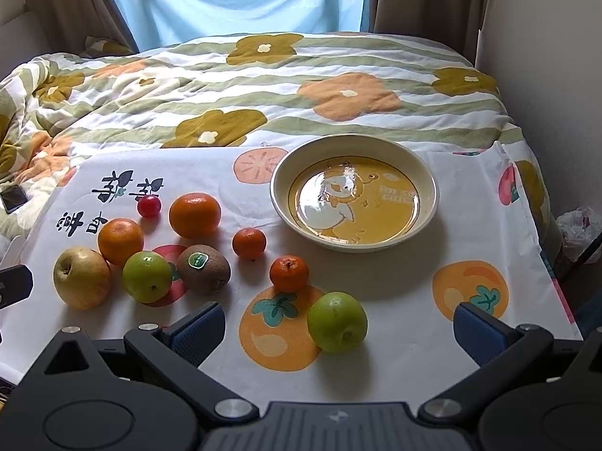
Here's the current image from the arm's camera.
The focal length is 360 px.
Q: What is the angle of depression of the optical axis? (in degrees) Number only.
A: 50
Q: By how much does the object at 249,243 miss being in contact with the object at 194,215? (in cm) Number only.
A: 3
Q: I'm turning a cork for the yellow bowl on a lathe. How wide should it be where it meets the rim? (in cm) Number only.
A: 19
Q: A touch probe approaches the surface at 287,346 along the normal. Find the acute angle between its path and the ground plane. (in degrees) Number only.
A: 89
